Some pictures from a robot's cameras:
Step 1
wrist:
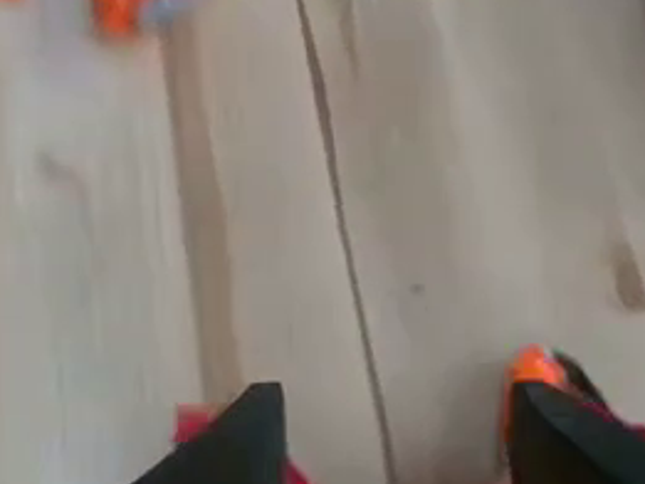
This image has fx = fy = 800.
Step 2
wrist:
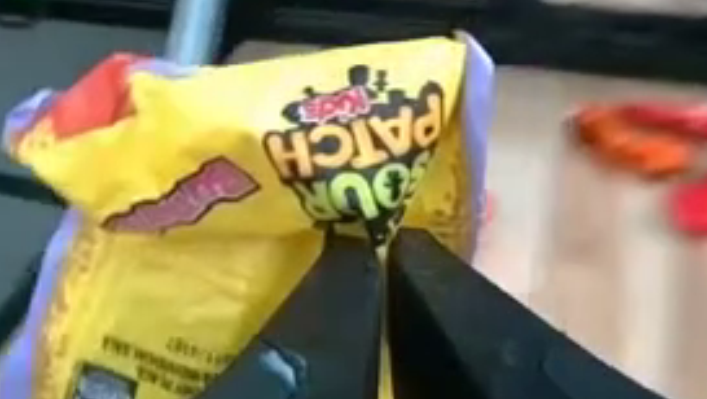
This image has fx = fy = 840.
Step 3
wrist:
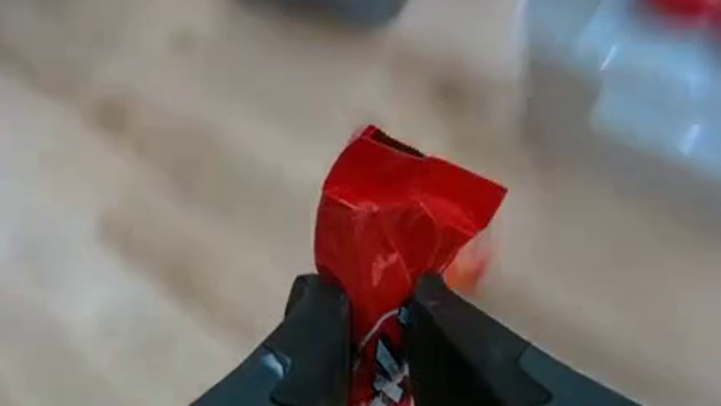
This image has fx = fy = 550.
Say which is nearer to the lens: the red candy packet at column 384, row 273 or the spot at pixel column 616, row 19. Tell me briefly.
Should be the red candy packet at column 384, row 273.
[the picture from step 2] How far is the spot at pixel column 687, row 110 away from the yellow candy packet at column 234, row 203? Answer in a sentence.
It comes to 47.0 cm.
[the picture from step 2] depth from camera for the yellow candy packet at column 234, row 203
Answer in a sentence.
It's 10.2 cm away.
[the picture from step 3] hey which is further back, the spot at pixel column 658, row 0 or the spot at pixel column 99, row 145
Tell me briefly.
The spot at pixel column 99, row 145.
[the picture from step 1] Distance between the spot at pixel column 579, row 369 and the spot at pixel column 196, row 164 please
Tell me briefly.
Just about 12.1 cm.
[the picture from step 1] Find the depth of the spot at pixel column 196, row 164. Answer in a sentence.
It's 23.1 cm away.
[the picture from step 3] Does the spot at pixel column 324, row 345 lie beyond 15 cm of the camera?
No
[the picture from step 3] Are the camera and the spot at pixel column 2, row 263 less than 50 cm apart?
Yes
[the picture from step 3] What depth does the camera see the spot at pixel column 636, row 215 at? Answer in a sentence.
That's 24.9 cm.
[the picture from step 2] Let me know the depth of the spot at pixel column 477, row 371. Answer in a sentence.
I'd say 7.2 cm.
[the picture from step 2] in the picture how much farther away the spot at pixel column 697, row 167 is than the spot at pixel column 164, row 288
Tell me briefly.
Close to 38.4 cm.
